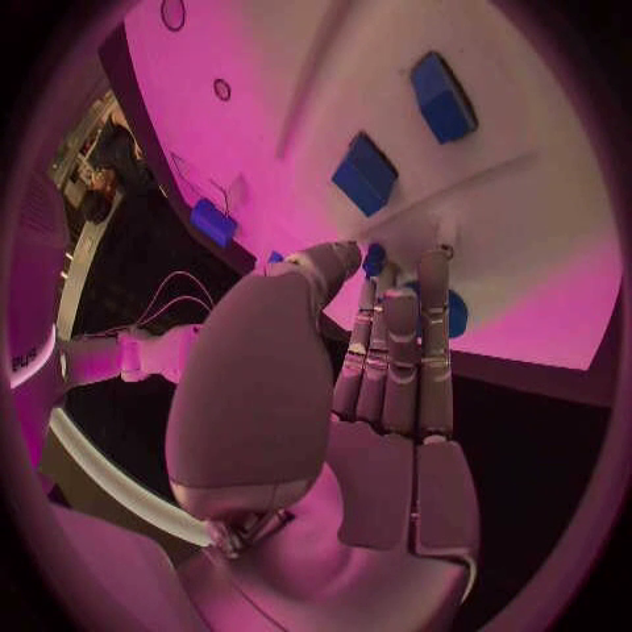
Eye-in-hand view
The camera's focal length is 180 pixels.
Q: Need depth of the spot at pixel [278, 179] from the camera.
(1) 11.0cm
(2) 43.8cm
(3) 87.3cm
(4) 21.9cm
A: 1
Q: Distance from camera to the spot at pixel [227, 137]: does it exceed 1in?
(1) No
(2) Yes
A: 2
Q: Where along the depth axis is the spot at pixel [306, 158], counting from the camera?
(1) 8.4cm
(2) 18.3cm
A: 1
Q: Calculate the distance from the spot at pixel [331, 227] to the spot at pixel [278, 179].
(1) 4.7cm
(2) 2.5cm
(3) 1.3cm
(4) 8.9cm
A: 1
